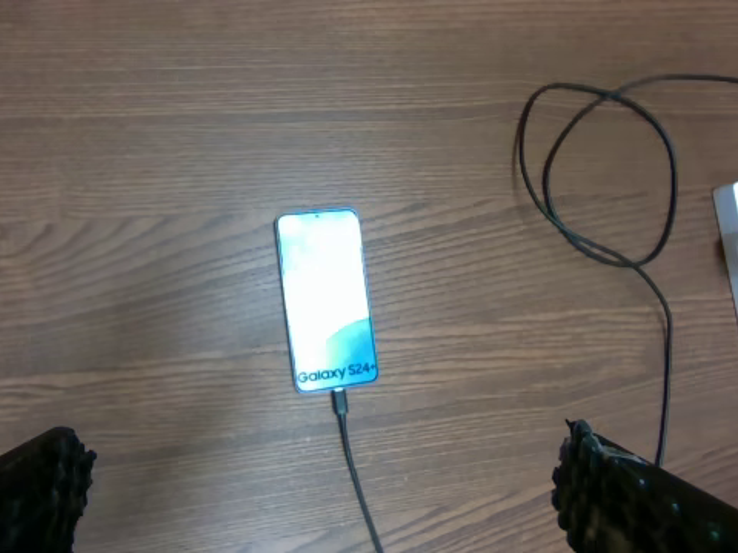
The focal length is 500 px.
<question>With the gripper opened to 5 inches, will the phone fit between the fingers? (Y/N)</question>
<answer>Y</answer>
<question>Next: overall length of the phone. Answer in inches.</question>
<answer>approximately 6.2 inches</answer>
